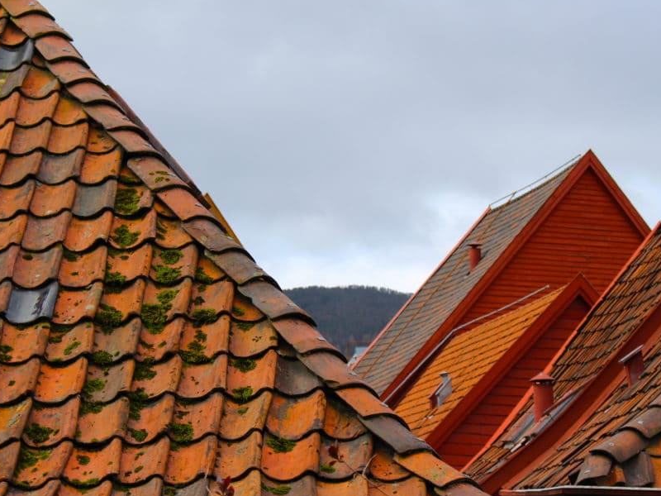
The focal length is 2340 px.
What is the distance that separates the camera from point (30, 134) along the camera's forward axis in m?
12.4

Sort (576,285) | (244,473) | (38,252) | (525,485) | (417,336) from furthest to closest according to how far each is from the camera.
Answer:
1. (417,336)
2. (576,285)
3. (525,485)
4. (38,252)
5. (244,473)

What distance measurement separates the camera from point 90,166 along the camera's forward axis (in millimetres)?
11969

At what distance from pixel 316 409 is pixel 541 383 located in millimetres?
18838

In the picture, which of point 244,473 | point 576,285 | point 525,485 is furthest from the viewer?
point 576,285

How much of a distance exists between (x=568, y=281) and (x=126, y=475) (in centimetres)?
3711

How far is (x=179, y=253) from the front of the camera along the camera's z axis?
11.2 meters

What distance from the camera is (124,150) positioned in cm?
1201

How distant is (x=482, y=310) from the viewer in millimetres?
45834

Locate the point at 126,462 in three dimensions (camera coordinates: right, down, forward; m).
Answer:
(-0.83, 0.87, 9.52)

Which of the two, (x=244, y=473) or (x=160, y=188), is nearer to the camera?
(x=244, y=473)

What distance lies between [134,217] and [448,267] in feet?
141

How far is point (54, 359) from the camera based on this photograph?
33.5 feet

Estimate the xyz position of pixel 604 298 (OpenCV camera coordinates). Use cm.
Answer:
(377, 70, 3230)

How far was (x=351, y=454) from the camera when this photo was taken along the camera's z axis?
9.77 metres

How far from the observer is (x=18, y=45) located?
13384 mm

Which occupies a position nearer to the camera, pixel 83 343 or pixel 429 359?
pixel 83 343

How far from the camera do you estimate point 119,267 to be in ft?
36.3

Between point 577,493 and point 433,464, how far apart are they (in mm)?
7369

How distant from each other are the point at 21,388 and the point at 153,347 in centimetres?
75

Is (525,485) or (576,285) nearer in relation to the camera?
(525,485)

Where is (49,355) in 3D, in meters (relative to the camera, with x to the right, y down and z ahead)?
(-1.23, 0.47, 10.26)

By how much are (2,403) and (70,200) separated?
6.58 feet
